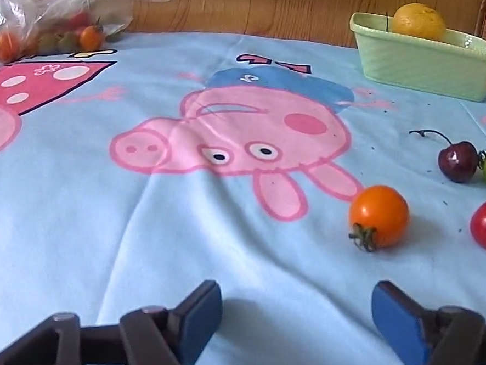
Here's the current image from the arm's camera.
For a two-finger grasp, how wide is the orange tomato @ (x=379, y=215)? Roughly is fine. About 0.03 m across.
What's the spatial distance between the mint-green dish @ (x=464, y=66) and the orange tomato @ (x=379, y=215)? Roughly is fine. They're about 0.25 m apart.
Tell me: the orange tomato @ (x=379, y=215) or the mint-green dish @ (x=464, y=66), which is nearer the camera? The nearer one is the orange tomato.
